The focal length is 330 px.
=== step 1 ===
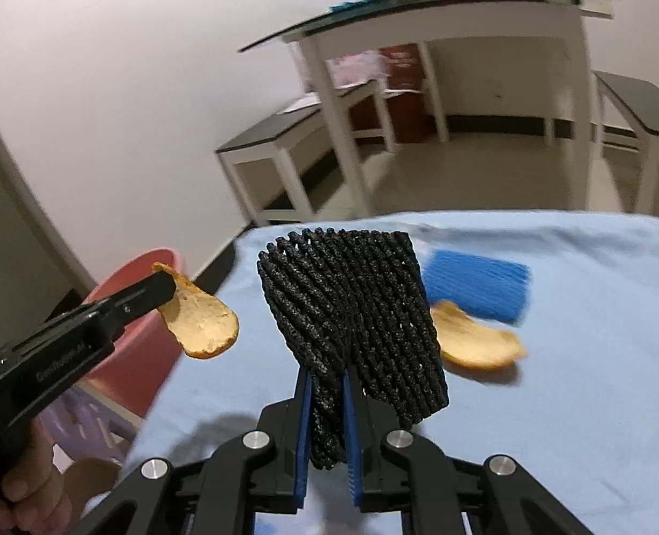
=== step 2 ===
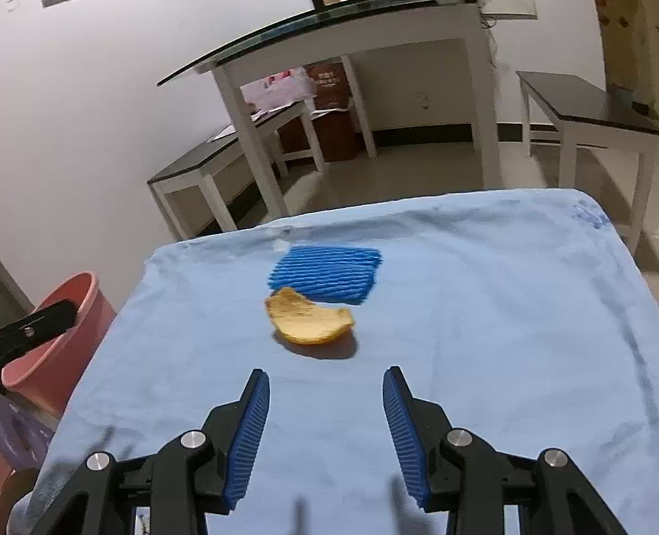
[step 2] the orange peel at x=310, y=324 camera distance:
9.3 inches
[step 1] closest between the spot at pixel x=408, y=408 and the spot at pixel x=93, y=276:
The spot at pixel x=408, y=408
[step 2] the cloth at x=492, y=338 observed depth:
7.4 inches
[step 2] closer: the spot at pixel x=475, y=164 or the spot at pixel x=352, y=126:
The spot at pixel x=475, y=164
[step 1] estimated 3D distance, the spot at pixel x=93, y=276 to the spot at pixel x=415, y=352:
40.5 inches
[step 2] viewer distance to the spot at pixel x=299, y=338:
8.9 inches
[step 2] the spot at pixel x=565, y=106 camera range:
25.1 inches
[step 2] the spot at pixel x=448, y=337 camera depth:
7.9 inches
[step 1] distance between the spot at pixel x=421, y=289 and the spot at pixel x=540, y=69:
71.7 inches
